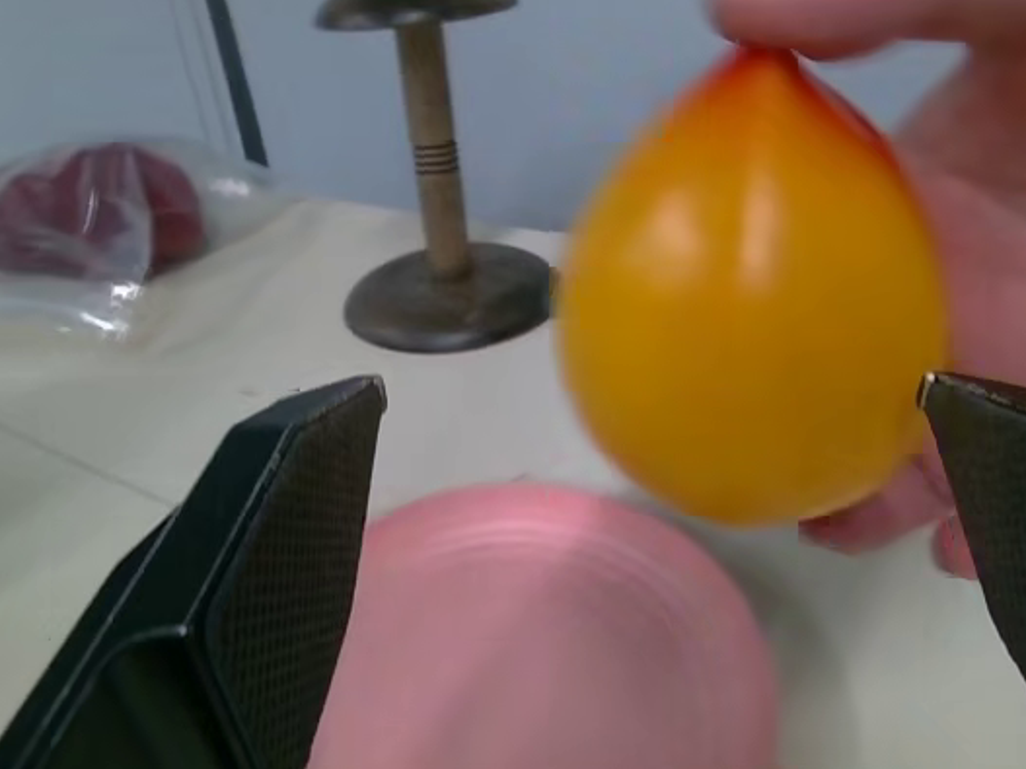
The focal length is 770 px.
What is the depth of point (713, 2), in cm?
12.1
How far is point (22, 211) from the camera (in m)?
0.57
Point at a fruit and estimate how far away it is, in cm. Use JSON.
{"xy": [754, 294], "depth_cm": 10.4}
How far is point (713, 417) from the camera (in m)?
0.11
